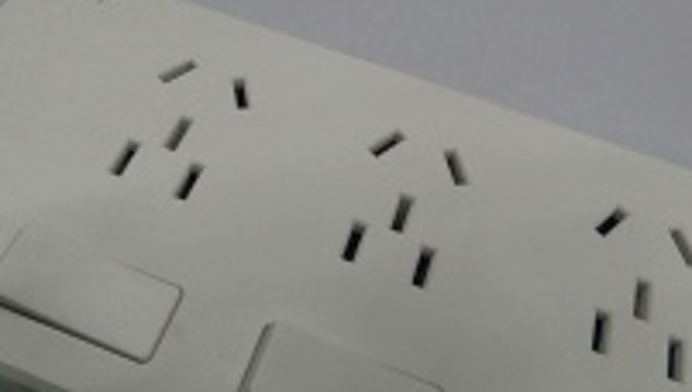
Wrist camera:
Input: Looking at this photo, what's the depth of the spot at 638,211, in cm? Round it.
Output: 15 centimetres
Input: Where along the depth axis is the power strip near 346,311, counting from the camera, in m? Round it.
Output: 0.12 metres
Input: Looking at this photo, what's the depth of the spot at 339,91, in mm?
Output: 151 millimetres
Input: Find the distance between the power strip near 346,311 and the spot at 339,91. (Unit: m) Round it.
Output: 0.05 metres
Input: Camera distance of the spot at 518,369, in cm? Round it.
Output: 12 centimetres
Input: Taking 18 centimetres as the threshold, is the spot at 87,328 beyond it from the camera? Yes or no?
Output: no
